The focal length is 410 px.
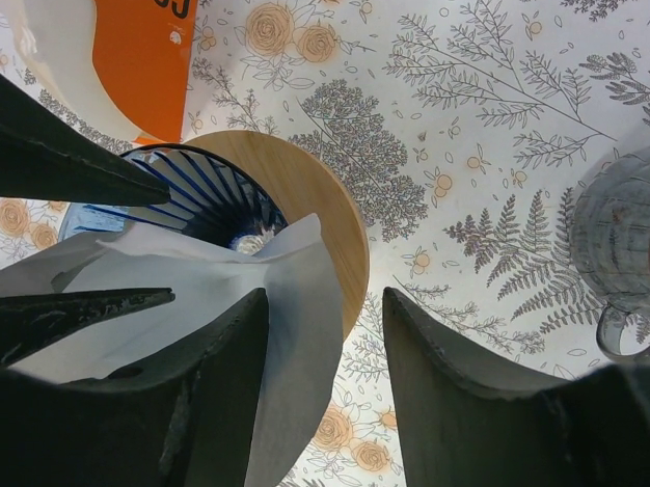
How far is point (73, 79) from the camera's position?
0.805 ft

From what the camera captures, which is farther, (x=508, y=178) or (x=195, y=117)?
(x=195, y=117)

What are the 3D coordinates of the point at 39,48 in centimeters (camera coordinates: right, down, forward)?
(-15.3, -10.5, 21.7)

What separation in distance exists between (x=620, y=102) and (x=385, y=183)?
16.4 centimetres

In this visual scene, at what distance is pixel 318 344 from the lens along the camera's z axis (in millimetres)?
147

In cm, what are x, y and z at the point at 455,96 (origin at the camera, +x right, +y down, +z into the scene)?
(9.3, -10.6, 29.0)

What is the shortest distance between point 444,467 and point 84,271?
0.418ft

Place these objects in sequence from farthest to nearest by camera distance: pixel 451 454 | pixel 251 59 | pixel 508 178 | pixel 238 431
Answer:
pixel 251 59 > pixel 508 178 > pixel 238 431 > pixel 451 454

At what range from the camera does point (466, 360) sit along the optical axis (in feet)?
0.263

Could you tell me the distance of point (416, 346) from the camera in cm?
9.3

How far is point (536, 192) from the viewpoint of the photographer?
0.936 feet

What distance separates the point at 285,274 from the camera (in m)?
0.146

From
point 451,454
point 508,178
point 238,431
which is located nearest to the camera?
point 451,454

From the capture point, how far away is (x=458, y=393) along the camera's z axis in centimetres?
6.4

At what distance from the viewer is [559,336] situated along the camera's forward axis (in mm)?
293

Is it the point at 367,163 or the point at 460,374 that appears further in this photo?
the point at 367,163

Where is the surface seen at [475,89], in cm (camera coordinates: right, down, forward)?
(10.6, -10.9, 28.7)

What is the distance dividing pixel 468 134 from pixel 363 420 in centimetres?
24.0

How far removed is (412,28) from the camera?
29.1cm

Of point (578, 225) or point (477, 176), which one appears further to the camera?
point (477, 176)

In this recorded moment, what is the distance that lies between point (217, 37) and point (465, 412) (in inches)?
13.49

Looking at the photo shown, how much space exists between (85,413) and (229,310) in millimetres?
73

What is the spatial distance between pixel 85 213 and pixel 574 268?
30.2 centimetres
